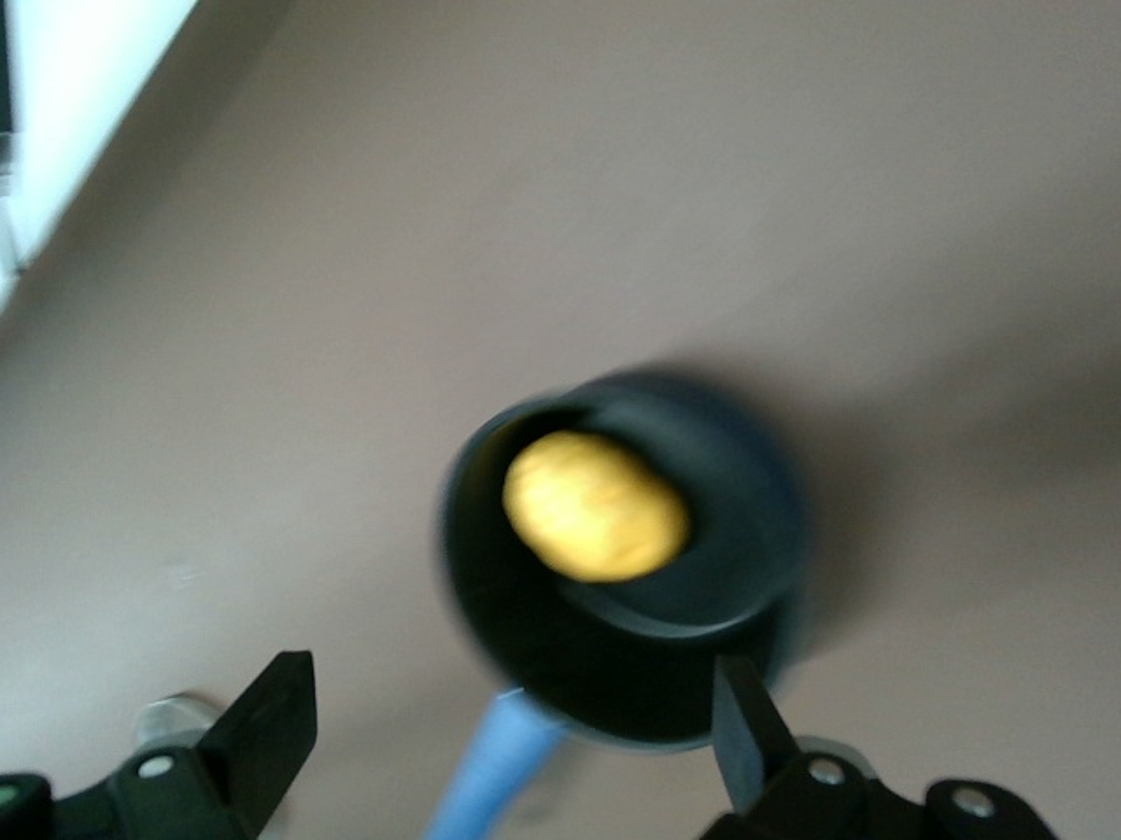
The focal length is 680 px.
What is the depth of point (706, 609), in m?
0.368
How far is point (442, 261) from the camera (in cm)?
40.1
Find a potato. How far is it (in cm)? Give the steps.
Position in the image: (598, 508)
Edge pixels: (529, 446), (653, 570)
Size in the image = √((653 - 529)² + (570 - 446)²) = 175 px
Physical size ≈ 8.7 cm
Distance from the camera = focal length · physical size / size in the image = 680 · 8.7 / 175 = 33.8 cm
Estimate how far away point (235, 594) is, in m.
0.578
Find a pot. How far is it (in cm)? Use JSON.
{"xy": [528, 650], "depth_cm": 36.3}
